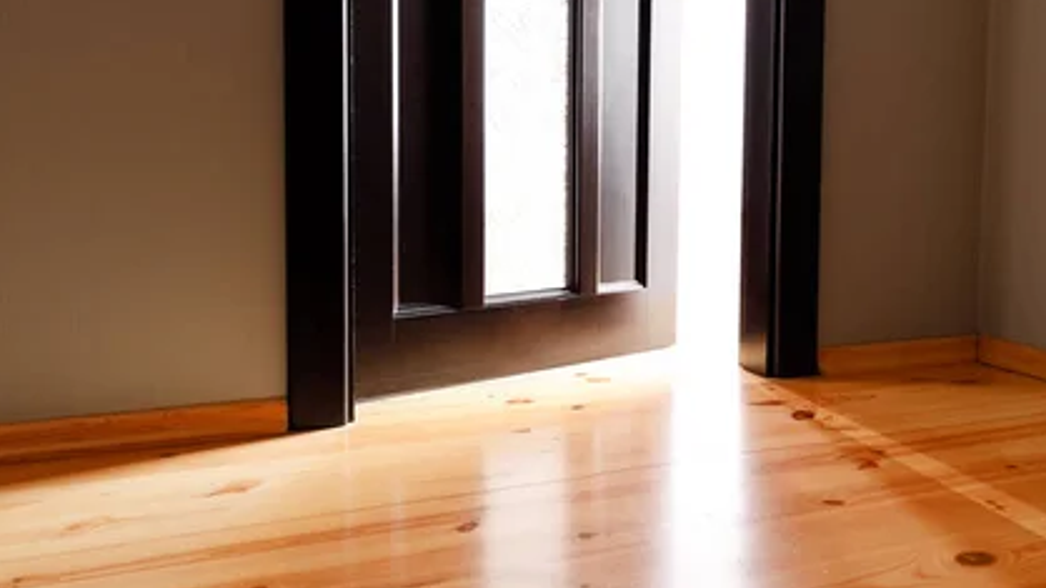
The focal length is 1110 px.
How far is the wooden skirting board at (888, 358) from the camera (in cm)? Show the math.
Edges: (819, 363), (977, 347)
Actual size ≈ 32.4 cm
Size in pixels = √((977 − 819)² + (363 − 347)²) = 159 px
Distance = focal length × actual size ÷ size in pixels = 1110 × 32.4 ÷ 159 = 226.2 cm
